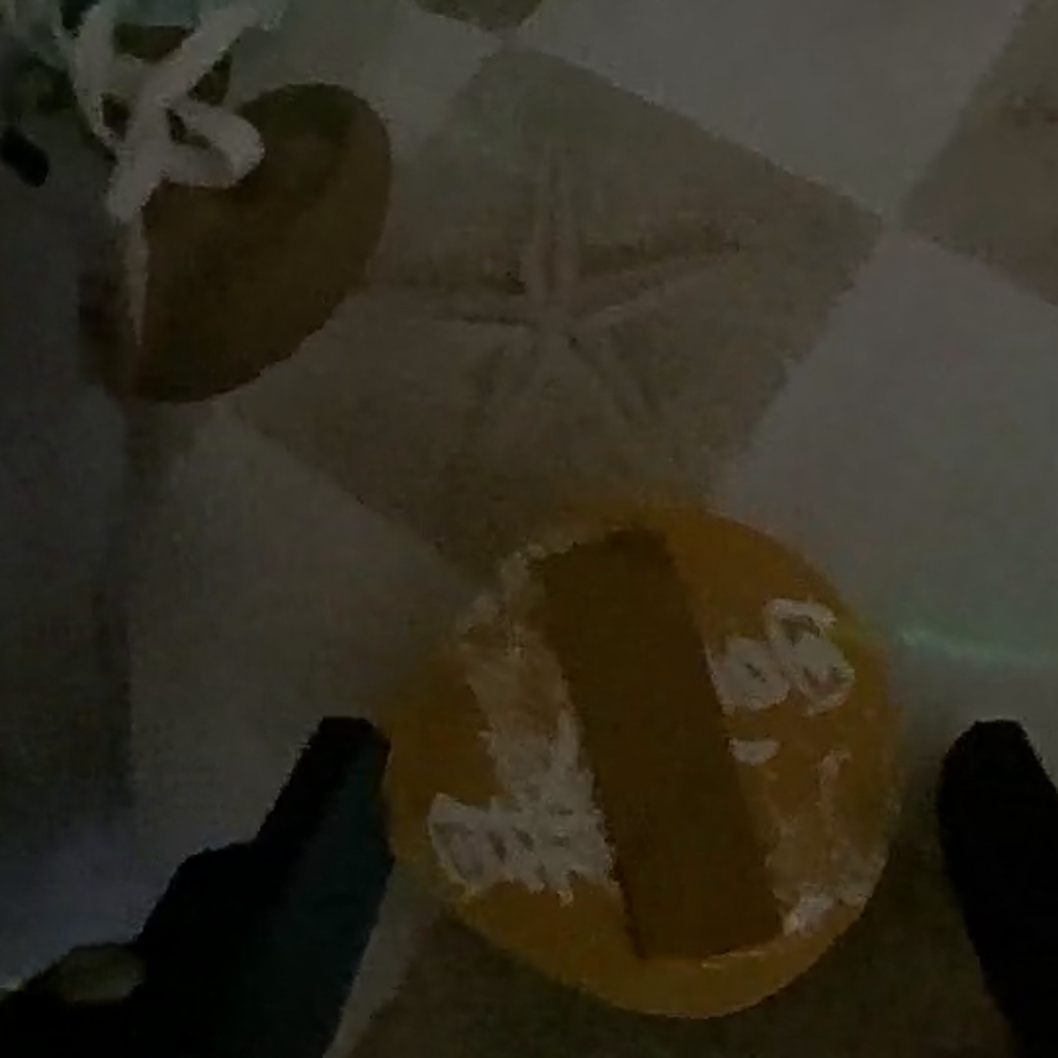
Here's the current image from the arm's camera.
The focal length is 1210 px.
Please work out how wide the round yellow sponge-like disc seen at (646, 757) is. roughly 4.9 cm
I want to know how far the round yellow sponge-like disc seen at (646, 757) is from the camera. roughly 11.4 cm
